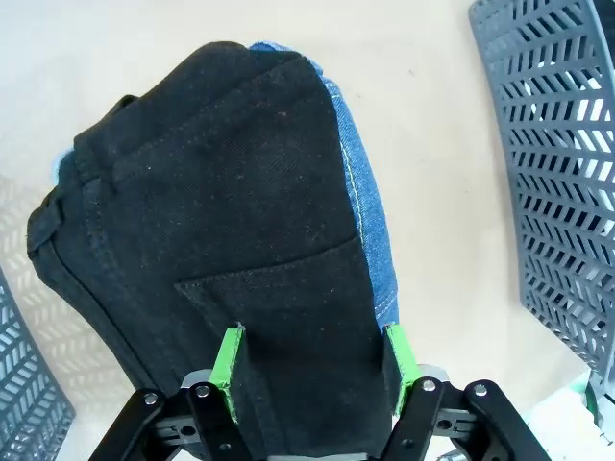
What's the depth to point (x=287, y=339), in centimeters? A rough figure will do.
14cm
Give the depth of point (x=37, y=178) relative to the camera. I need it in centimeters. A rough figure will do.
21cm
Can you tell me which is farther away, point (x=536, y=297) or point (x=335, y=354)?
point (x=536, y=297)
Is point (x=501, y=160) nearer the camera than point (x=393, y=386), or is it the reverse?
point (x=393, y=386)
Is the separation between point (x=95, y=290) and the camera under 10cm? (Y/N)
N
